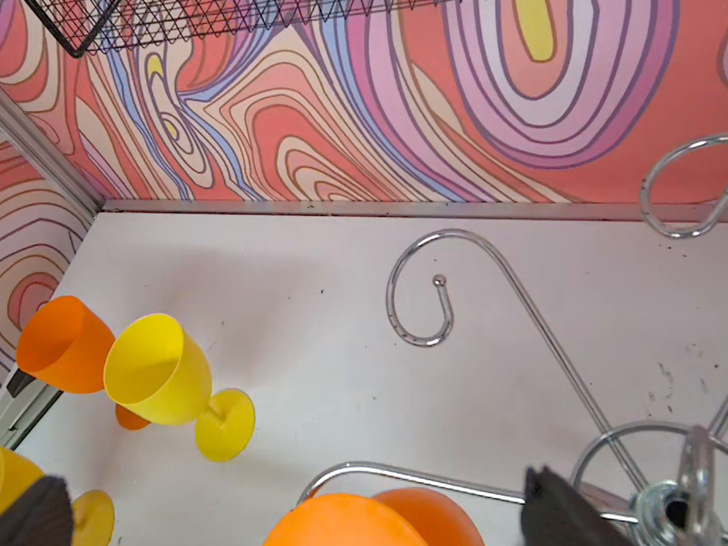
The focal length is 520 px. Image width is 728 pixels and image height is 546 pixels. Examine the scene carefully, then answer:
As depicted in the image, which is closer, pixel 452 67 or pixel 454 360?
pixel 452 67

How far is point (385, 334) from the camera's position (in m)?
0.603

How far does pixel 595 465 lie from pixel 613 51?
33.9 centimetres

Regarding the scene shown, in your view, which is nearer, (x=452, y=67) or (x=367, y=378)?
(x=452, y=67)

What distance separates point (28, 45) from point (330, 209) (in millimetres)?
466

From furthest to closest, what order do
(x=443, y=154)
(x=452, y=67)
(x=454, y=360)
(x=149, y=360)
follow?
(x=443, y=154) → (x=454, y=360) → (x=452, y=67) → (x=149, y=360)

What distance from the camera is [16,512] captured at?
0.261 feet

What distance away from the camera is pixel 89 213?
885 millimetres

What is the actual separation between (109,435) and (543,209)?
58.4cm

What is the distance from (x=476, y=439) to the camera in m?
0.526

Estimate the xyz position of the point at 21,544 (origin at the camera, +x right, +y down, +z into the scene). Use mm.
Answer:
(-52, 38, 76)

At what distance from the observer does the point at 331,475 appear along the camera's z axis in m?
0.527

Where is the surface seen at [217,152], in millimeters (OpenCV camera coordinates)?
(-217, -165, 720)

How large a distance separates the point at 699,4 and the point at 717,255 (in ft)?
0.754

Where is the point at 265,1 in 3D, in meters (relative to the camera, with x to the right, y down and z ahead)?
(-0.104, -0.267, 0.507)

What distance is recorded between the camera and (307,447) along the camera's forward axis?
561 millimetres

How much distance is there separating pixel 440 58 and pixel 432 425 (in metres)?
0.343

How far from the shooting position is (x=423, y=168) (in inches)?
25.85

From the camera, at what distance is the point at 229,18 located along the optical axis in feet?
1.746

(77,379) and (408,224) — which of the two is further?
(408,224)

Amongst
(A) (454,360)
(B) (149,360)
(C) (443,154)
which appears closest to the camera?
(B) (149,360)

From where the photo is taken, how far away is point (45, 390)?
2.197 feet

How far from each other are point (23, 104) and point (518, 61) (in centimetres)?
71.0
